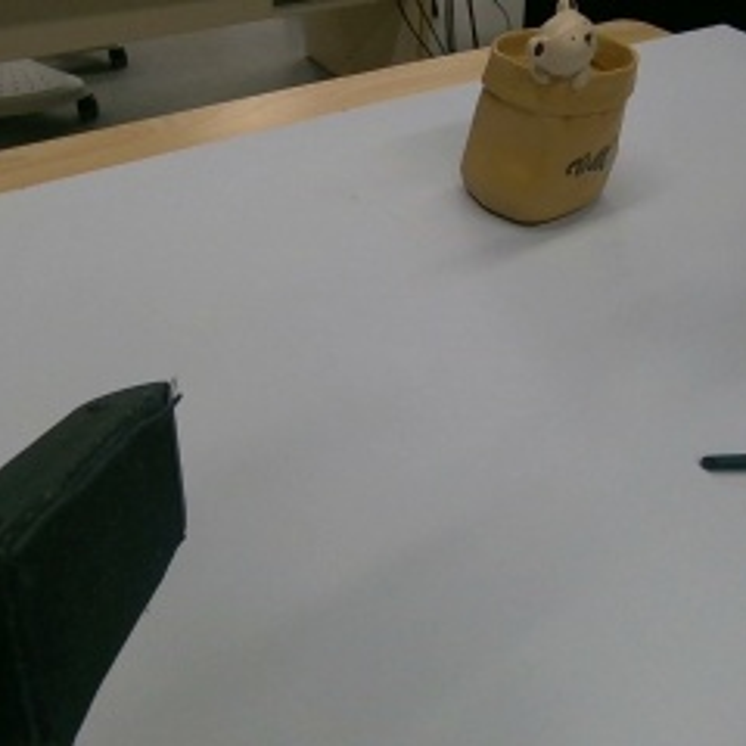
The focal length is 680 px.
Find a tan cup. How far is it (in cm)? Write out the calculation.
Pixel: (542, 132)
Opposite edges: (478, 109), (617, 142)
Size in pixels = √((617 − 478)² + (142 − 109)²) = 143 px
True size ≈ 7.3 cm
Distance from the camera = focal length × true size / size in pixels = 680 × 7.3 / 143 = 34.7 cm
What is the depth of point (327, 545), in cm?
21.8
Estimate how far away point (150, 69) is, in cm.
197.2
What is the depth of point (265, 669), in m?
0.19
